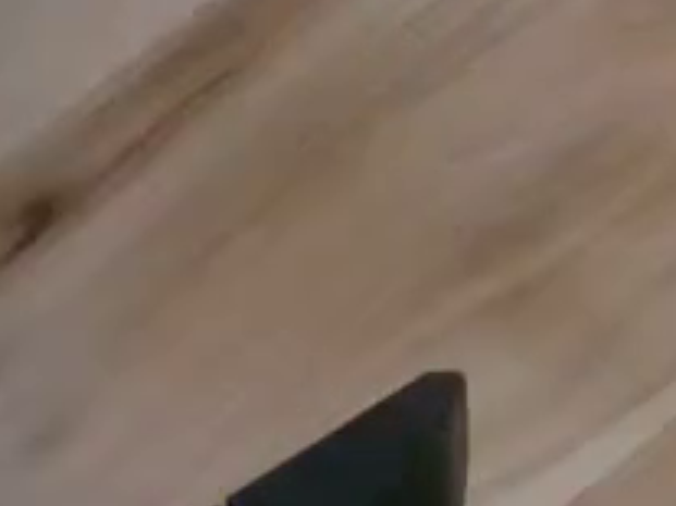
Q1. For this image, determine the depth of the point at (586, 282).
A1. 15.0 centimetres

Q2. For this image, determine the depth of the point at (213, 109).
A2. 14.3 centimetres

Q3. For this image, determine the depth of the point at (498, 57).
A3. 14.2 centimetres

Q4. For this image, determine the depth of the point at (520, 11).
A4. 14.1 centimetres

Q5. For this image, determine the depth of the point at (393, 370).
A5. 15.1 centimetres

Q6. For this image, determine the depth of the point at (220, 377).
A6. 15.0 centimetres

